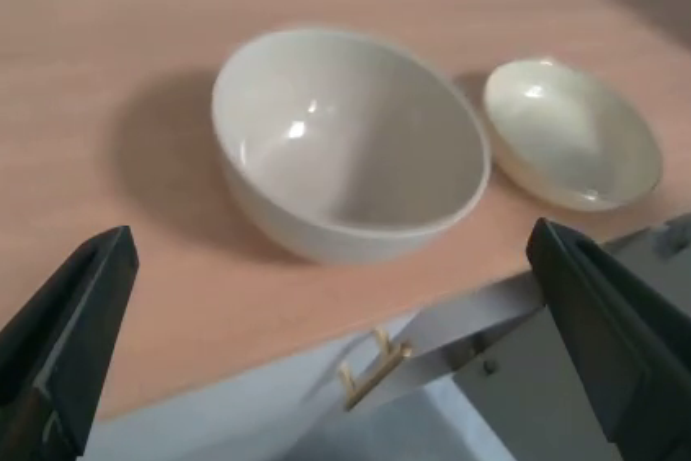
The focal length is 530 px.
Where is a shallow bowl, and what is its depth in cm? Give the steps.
Position in the image: (574, 133)
Edges: (484, 87), (651, 192)
Span in the image = √((651 − 484)² + (192 − 87)²) = 197 px
Real span ≈ 12.9 cm
Distance = focal length × real span / span in the image = 530 × 12.9 / 197 = 34.7 cm
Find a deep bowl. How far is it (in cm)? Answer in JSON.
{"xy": [345, 144], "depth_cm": 31.1}
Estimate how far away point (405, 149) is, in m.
0.301
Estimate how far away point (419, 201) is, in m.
0.285
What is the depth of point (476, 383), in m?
0.965
